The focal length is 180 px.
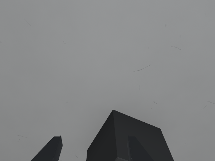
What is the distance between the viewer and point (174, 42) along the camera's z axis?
186 mm

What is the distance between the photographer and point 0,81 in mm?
200

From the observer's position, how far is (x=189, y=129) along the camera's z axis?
0.24m

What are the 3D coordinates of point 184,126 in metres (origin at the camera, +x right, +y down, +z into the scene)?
(0.103, 0.062, 0.239)

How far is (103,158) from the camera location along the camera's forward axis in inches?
7.34

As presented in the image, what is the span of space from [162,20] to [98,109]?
0.12 m

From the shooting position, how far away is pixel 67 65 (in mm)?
194

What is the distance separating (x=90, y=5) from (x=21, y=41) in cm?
7.9

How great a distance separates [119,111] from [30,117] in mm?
115

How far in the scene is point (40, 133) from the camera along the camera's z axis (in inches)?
9.33

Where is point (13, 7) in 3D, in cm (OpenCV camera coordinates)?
(-8.8, -6.8, 16.6)

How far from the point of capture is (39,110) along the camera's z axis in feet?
0.72

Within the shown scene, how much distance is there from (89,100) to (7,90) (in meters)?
0.10

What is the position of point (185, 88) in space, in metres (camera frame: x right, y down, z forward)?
(0.092, 0.009, 0.212)

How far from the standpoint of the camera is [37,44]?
0.600ft

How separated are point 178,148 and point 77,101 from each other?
0.16 meters

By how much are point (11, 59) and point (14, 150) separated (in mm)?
139

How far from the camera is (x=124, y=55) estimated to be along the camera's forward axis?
19.1cm
